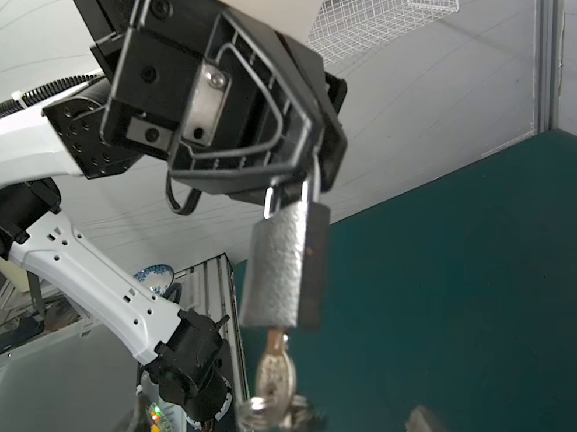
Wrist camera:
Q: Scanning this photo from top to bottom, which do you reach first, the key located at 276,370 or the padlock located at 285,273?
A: the padlock
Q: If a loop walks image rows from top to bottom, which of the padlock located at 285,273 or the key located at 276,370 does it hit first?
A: the padlock
